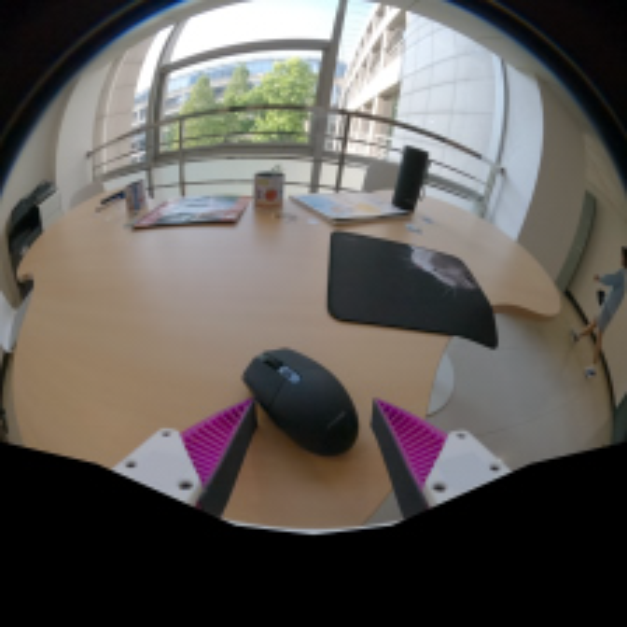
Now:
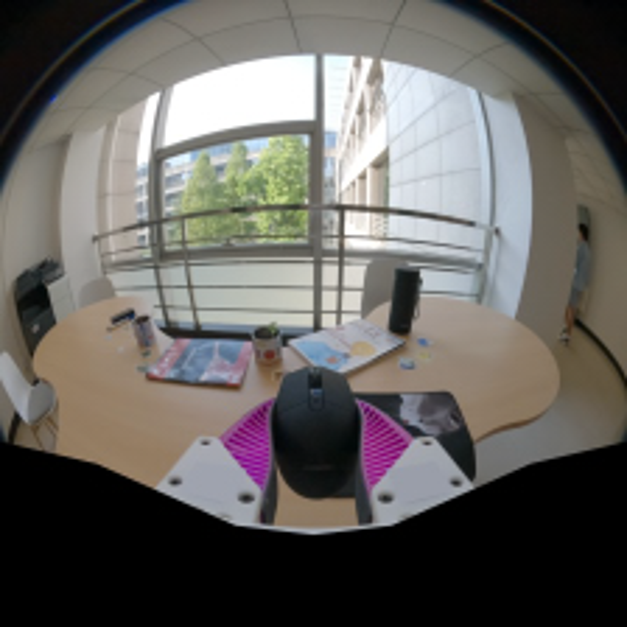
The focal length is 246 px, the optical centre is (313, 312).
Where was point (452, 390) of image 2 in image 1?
[461, 257]
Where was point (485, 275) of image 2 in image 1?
[485, 206]
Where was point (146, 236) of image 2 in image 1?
[142, 141]
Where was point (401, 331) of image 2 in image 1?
[406, 207]
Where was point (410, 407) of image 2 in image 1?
[421, 257]
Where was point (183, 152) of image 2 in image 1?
[188, 65]
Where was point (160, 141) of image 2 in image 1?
[168, 59]
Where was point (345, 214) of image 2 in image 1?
[351, 119]
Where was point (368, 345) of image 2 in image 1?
[372, 207]
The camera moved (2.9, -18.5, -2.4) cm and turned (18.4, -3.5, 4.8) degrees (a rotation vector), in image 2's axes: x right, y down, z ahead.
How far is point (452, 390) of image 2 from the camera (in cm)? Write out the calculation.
In image 1: (461, 257)
Lens distortion: too large to triangulate
Estimated depth ~ 50.0 cm
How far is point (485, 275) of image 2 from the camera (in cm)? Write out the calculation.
In image 1: (485, 206)
Lens distortion: too large to triangulate
Estimated depth ~ 177.9 cm
